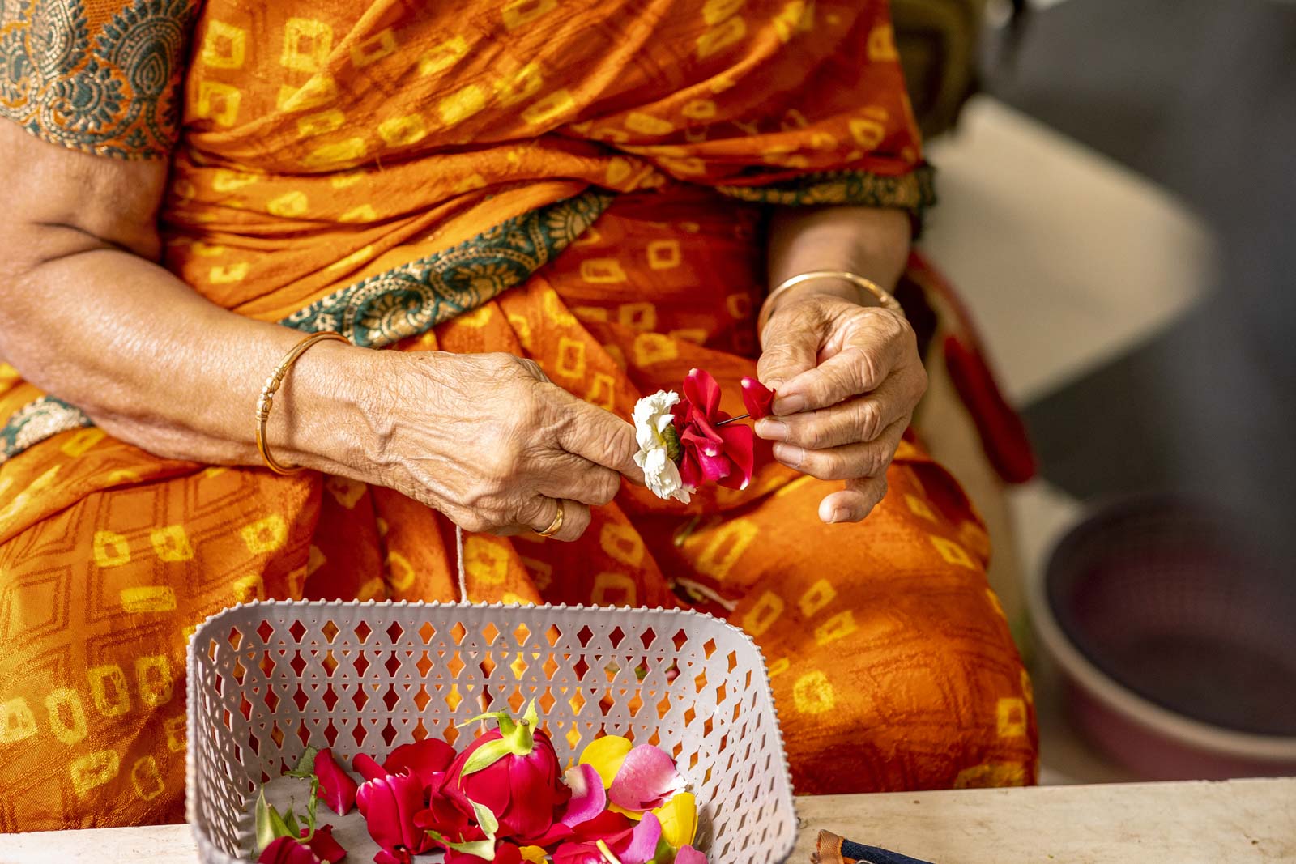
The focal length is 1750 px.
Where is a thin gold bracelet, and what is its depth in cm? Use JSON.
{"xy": [827, 274], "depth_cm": 90.0}
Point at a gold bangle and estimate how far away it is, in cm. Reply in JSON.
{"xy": [271, 391], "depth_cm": 80.8}
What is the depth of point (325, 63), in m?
0.82
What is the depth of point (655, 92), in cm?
86.2
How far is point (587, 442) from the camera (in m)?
0.76
